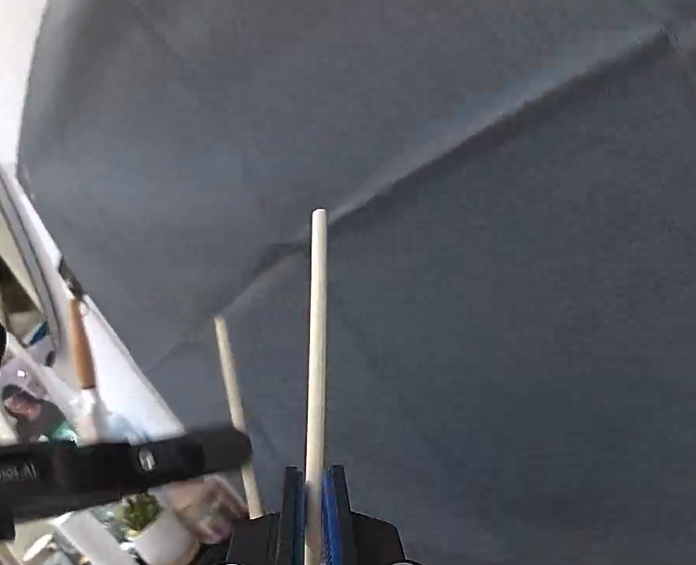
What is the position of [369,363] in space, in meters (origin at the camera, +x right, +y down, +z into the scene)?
(0.013, 0.047, 0.277)

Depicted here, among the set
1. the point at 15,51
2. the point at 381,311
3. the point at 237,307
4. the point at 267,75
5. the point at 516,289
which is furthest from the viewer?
the point at 15,51

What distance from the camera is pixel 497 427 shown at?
0.791ft

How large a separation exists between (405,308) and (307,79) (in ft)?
0.40

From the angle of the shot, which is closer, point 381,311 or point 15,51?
point 381,311

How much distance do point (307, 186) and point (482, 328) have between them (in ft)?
0.36

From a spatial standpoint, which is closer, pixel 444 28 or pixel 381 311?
pixel 444 28

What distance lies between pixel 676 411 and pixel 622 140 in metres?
0.12

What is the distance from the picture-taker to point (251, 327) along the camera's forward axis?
336 mm

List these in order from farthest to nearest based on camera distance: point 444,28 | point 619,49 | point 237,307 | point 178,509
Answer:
1. point 178,509
2. point 237,307
3. point 444,28
4. point 619,49

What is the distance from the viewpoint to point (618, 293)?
0.557 ft

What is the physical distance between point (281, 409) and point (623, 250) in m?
0.29

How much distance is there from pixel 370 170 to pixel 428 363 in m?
0.10

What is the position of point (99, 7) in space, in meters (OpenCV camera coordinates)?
(-0.163, -0.202, 0.265)

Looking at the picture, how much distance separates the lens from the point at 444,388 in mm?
251

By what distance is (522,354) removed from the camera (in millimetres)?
211

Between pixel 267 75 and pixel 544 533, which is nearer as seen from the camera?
pixel 267 75

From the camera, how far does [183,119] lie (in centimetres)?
27.4

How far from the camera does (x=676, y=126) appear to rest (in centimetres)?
12.9

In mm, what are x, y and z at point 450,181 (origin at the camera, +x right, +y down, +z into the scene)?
(42, -43, 194)

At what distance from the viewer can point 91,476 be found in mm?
120

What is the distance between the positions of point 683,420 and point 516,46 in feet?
0.55

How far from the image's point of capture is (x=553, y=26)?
0.457ft
